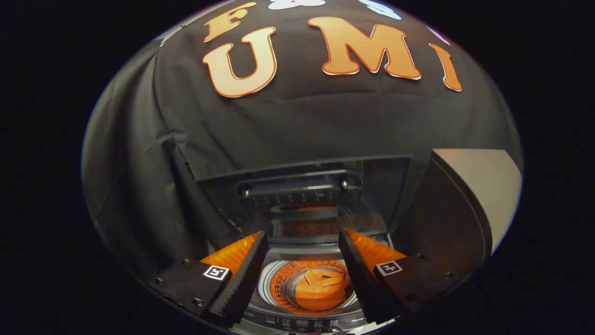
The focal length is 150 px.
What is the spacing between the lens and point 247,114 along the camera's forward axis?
496mm

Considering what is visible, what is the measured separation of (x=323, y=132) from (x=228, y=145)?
1.339 ft

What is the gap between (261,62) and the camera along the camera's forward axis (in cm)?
35.6

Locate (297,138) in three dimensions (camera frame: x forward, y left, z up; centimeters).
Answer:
(53.5, 1.6, 12.9)

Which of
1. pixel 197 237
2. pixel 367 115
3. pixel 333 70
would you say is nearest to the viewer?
pixel 333 70

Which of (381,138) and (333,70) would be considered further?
(381,138)

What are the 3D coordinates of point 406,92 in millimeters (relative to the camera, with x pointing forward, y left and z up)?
(354, -370, 311)

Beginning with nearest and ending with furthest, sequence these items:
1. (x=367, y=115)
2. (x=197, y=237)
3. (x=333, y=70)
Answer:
(x=333, y=70) < (x=367, y=115) < (x=197, y=237)

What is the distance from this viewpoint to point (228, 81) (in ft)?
1.344

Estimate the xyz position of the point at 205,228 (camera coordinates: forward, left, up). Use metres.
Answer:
(0.650, 0.544, -0.376)

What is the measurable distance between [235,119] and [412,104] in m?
0.675

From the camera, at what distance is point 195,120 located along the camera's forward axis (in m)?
0.512

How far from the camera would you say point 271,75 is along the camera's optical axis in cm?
39.0

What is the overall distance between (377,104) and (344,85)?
0.444 feet

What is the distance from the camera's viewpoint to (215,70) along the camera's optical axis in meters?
0.373

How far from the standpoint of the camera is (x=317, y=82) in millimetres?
394

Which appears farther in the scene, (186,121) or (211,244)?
(211,244)

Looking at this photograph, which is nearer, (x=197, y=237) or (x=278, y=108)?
(x=278, y=108)

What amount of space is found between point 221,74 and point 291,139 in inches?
16.75

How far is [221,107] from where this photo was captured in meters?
0.487

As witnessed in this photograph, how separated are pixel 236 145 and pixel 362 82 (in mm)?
562

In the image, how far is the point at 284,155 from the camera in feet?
1.920

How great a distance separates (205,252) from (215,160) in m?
0.604
